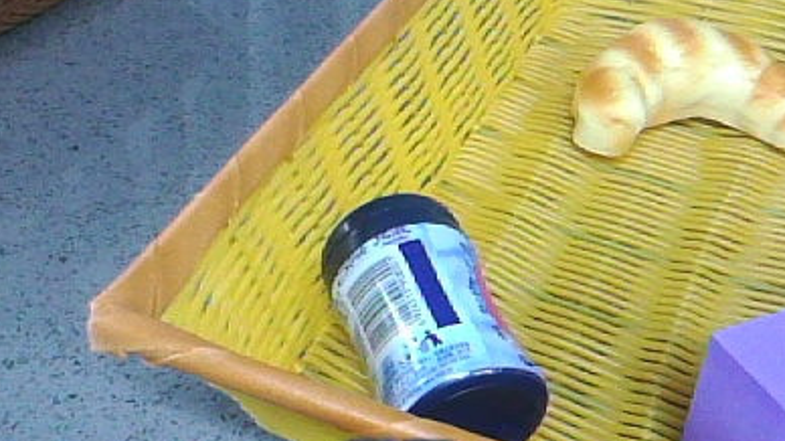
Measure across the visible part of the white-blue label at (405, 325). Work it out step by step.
Physical span ≈ 3.8 cm
Edge pixels: (361, 347), (483, 289)
Apparent span = √((483 − 361)² + (347 − 289)²) = 135 px
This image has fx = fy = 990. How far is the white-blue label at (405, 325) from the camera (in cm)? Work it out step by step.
Depth = focal length × physical span ÷ apparent span = 990 × 3.8 ÷ 135 = 27.9 cm
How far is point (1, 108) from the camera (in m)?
0.431
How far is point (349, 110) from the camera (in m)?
0.339
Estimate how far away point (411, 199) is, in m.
0.305
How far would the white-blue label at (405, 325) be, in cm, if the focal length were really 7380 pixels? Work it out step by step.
Depth = focal length × physical span ÷ apparent span = 7380 × 3.8 ÷ 135 = 207.7 cm
